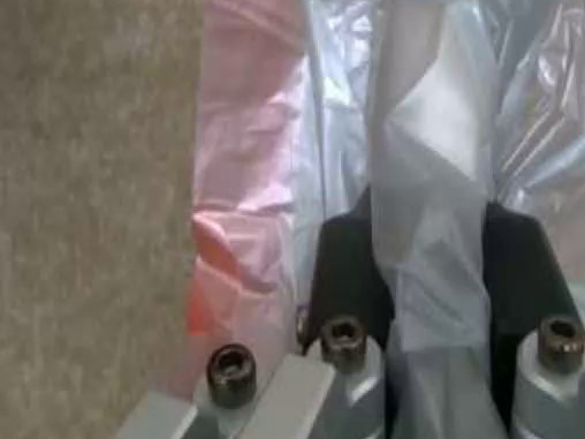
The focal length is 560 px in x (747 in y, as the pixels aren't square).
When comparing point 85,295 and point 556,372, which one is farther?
point 85,295

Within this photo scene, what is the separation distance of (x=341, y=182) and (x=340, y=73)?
0.82 inches

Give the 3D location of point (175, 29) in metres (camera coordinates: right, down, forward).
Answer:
(-0.082, -0.102, 0.414)

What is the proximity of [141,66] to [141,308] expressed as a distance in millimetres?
127

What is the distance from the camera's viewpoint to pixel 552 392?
0.086m

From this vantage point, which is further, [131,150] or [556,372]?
[131,150]

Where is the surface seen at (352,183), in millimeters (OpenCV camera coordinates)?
(15, -6, 132)

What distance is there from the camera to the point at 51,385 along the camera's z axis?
0.346 meters

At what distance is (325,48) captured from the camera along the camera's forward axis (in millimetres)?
139

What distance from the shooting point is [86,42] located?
40.2cm

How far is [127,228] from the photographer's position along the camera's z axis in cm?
37.5

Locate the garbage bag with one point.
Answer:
[554,60]

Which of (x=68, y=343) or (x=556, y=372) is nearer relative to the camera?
(x=556, y=372)

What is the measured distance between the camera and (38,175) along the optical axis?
376 millimetres

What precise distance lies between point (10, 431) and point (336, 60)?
0.284m

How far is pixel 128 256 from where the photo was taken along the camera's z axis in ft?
1.218

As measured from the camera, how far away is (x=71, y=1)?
16.05 inches

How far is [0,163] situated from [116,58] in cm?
8.7
